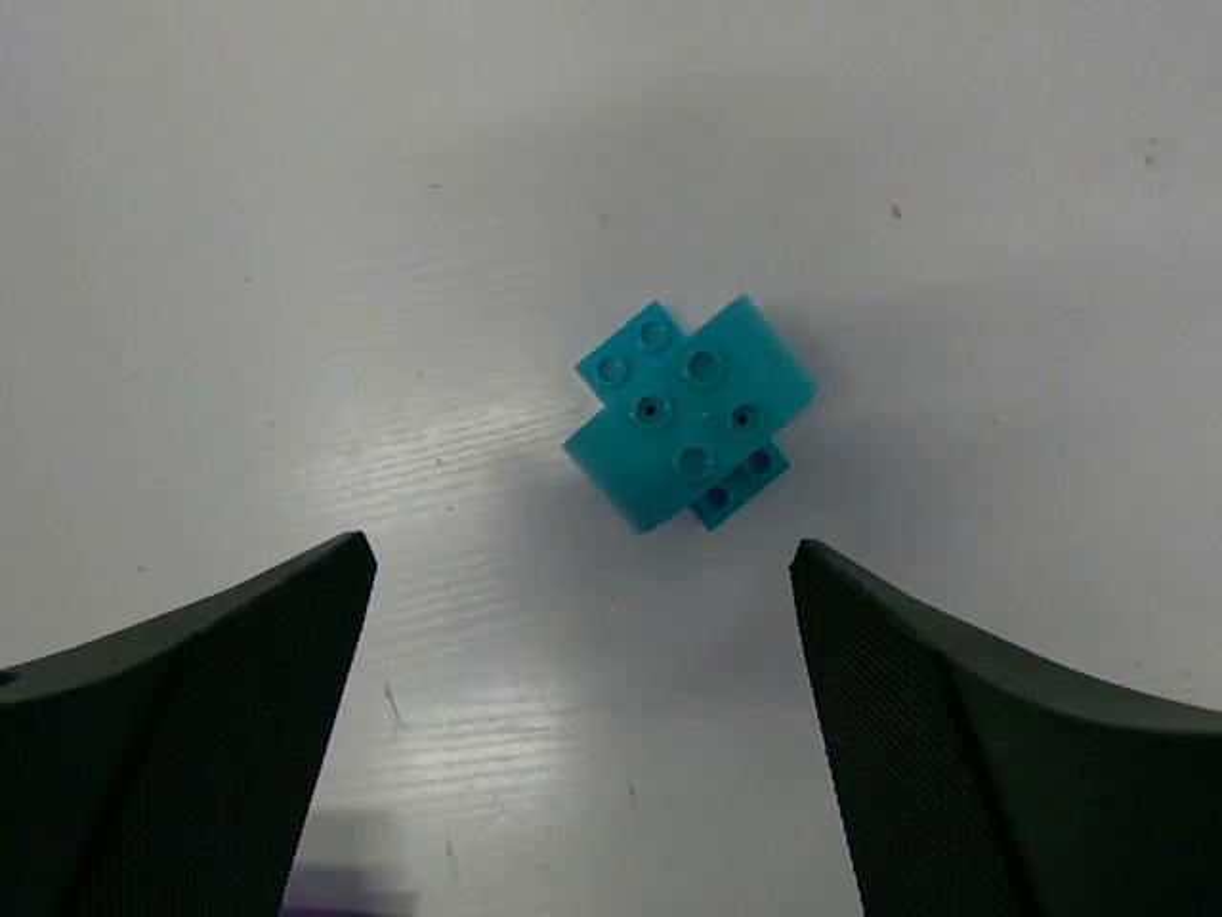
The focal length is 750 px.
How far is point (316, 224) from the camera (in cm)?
24.0
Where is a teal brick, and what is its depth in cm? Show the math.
Location: (694, 415)
Edges: (599, 486), (778, 336)
Apparent size = √((778 - 599)² + (486 - 336)²) = 234 px
Real size ≈ 5.8 cm
Depth = focal length · real size / apparent size = 750 · 5.8 / 234 = 18.6 cm
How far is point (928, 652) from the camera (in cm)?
9.0
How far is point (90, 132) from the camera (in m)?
0.242
